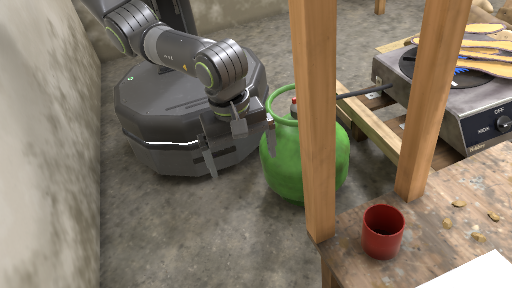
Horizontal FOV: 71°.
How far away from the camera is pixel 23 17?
103.8 cm

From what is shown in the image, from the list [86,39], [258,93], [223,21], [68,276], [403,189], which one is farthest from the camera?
[223,21]

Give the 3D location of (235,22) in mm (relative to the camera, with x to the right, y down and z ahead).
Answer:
(-120, -711, 2085)

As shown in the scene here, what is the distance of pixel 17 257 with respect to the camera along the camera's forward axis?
24.63 inches

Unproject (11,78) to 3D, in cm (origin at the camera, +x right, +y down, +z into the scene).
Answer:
(-57.1, -15.3, 83.2)

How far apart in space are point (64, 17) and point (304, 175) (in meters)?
1.420

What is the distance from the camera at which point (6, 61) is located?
0.836 m

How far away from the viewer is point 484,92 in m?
0.856

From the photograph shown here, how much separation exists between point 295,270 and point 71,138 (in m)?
0.777

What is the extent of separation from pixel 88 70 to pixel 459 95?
1.489 m

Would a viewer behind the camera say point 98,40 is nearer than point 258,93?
No

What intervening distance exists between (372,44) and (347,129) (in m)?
0.651

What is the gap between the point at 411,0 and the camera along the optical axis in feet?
6.638

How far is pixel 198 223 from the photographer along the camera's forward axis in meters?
1.049

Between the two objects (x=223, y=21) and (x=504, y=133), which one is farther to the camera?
(x=223, y=21)

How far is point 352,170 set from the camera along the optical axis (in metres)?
1.120

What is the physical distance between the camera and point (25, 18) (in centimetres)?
105.2

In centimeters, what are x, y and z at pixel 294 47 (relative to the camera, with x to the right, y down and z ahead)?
(4.7, -11.7, 43.3)

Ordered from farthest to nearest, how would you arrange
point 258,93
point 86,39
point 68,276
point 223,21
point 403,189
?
point 223,21 > point 86,39 > point 258,93 > point 68,276 > point 403,189

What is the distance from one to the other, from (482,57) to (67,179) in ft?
3.734

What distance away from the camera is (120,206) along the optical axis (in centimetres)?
114.4

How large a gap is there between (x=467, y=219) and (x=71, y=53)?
146.2 centimetres

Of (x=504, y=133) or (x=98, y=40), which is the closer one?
(x=504, y=133)
